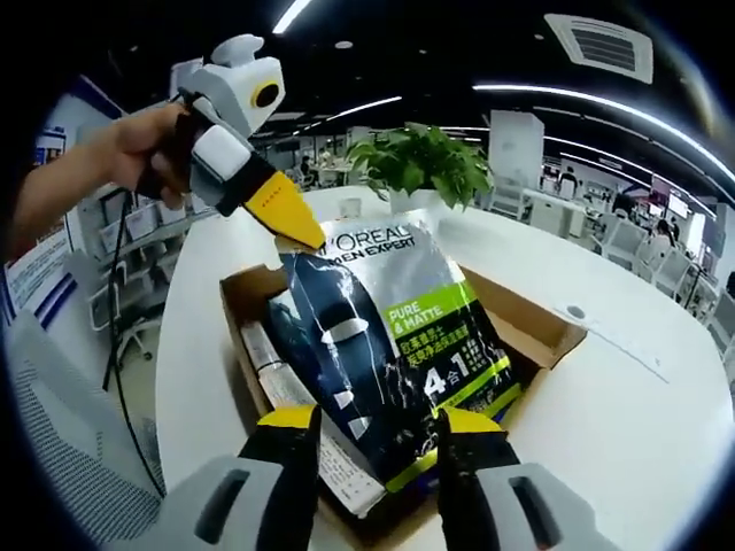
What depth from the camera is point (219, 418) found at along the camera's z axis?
0.593 ft

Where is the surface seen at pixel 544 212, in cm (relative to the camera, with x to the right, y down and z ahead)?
(202.8, -100.4, 232.1)

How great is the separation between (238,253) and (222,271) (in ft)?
0.35

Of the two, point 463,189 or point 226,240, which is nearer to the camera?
point 463,189

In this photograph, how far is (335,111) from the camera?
4662 mm

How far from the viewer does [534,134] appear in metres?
3.38

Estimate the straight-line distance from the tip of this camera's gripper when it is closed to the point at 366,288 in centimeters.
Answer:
6.2

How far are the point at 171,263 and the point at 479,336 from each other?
2.47 metres

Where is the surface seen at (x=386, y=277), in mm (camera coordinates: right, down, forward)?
(5, -10, 138)

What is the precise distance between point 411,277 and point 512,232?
2.503 feet

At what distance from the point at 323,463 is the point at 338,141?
7005 mm

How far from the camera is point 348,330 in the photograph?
0.12 metres

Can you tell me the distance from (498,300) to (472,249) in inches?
11.63

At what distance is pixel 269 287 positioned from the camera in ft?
0.92

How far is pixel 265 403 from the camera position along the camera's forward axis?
0.14 meters

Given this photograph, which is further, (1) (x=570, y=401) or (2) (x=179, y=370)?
(2) (x=179, y=370)

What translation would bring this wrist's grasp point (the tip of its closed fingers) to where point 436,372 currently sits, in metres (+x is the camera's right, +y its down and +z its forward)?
(0.022, -0.012, 0.001)

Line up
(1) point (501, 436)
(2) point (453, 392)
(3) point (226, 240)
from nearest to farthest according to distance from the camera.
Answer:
1. (1) point (501, 436)
2. (2) point (453, 392)
3. (3) point (226, 240)

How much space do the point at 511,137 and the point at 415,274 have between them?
18.269 ft

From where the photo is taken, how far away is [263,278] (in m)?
0.27

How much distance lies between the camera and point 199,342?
0.886 ft

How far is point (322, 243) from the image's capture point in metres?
0.13

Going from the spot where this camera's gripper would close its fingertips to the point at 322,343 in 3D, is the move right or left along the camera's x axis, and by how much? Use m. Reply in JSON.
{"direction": "left", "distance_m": 0.039}

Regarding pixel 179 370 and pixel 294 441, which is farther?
pixel 179 370

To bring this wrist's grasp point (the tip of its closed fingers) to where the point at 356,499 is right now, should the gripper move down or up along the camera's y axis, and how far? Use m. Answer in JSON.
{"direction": "down", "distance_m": 0.047}

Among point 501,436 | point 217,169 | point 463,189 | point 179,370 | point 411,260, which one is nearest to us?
point 501,436

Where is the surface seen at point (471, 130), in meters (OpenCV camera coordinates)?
(2.252, -3.997, 4.553)
